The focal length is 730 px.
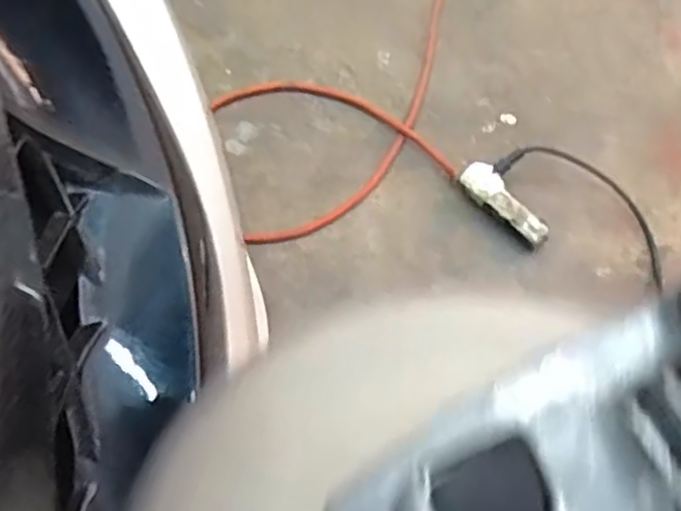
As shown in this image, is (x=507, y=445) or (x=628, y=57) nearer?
(x=507, y=445)

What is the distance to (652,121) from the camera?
0.842 meters

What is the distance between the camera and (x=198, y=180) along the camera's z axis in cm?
31.6

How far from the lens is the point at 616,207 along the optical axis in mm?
792

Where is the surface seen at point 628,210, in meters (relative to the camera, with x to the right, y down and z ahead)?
(0.312, -0.049, 0.791)

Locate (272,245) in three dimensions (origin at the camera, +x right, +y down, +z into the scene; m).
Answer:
(-0.073, -0.011, 0.788)

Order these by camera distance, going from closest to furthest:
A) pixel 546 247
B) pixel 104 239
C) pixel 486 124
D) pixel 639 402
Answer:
1. pixel 639 402
2. pixel 104 239
3. pixel 546 247
4. pixel 486 124

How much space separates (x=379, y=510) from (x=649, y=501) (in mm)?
51

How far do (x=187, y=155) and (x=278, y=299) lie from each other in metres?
0.440

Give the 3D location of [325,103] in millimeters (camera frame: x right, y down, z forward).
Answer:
(-17, -175, 844)

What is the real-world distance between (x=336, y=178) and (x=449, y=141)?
0.137 metres

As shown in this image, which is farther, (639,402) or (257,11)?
(257,11)

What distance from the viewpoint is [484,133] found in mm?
850

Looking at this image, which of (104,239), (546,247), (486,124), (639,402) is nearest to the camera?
(639,402)

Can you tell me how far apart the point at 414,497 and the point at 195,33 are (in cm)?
83.7

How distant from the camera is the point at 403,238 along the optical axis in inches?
31.18

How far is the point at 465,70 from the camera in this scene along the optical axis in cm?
88.1

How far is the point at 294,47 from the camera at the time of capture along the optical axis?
2.910 feet

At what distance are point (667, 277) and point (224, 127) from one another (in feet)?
1.686

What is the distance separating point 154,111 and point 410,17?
0.655 m

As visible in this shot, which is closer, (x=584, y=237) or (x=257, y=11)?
(x=584, y=237)

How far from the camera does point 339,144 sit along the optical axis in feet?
2.740

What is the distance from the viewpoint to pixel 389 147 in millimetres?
825
